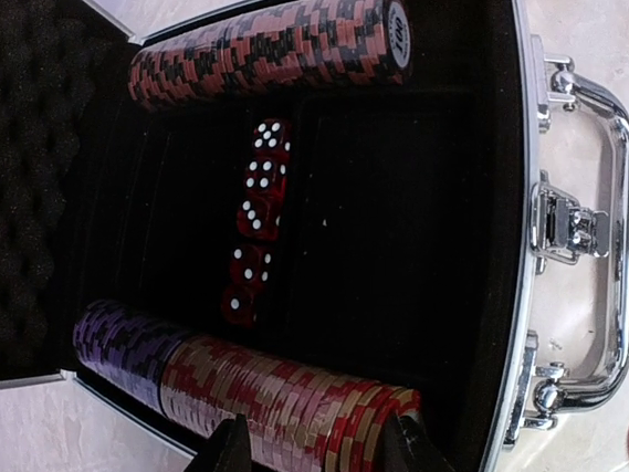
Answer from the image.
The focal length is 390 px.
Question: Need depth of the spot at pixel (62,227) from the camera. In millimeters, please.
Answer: 182 mm

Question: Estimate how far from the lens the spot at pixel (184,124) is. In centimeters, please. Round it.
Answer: 19 cm

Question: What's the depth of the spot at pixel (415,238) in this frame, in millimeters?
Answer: 132 mm

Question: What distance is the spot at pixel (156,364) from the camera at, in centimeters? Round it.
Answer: 13 cm

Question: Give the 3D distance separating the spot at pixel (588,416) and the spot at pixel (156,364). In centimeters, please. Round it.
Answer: 16 cm

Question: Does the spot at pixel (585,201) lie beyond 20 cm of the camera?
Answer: nope

